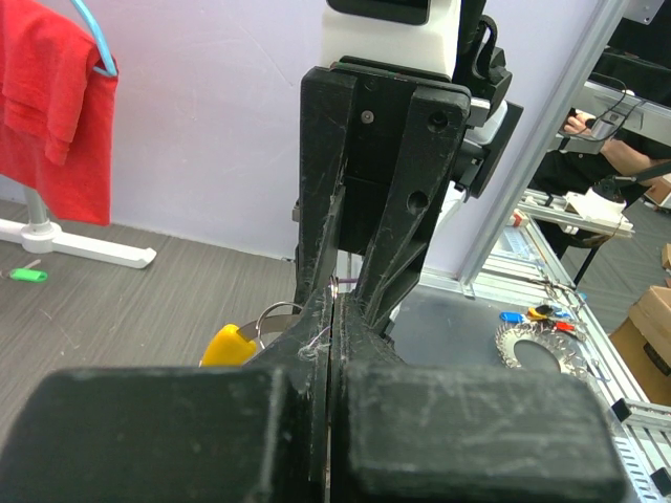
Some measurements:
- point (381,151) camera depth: 180 mm.
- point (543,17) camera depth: 593 mm.
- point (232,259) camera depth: 764 mm.
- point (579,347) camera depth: 779 mm.
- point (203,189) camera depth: 777 mm.
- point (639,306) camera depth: 1018 mm.
